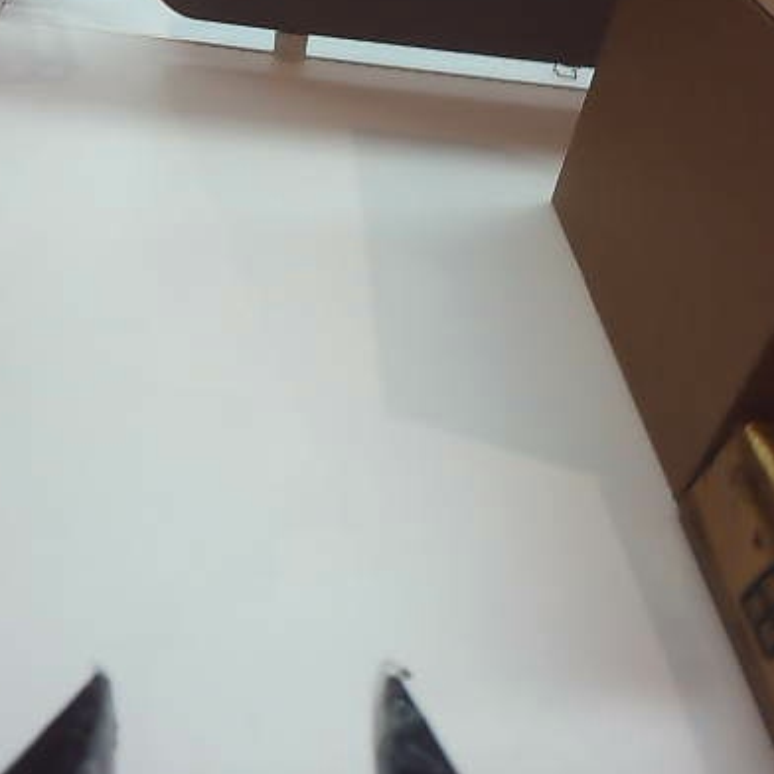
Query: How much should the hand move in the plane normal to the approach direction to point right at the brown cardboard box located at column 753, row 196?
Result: right 0.165 metres, down 0.034 metres
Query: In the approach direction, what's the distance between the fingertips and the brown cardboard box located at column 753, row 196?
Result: 0.261 metres
